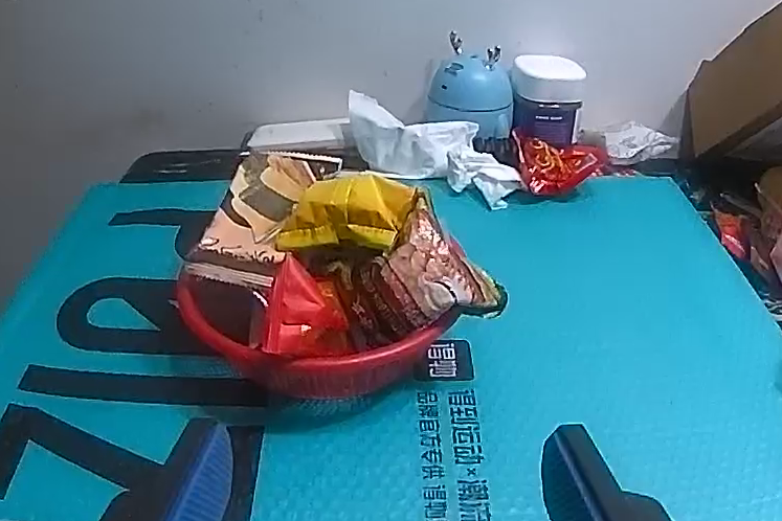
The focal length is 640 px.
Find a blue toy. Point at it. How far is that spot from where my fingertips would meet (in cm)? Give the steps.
Where the fingertips would meet: at (379, 434), depth ≈ 13.1 cm
Blue toy: at (467, 90), depth ≈ 58.1 cm
Forward = object depth - fingertip depth = 58.1 - 13.1 = 45.0 cm
Right of the fingertips ≈ 8.2 cm
Down from the fingertips ≈ -20.0 cm
Straight-line distance = sqrt(forward^2 + right^2 + down^2) = sqrt(45.0^2 + 8.2^2 + (-20.0)^2) = 49.9 cm
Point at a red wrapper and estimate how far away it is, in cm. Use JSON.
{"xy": [554, 171], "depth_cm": 56.1}
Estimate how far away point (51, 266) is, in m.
0.484
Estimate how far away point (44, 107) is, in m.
0.660
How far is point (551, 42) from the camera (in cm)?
62.0
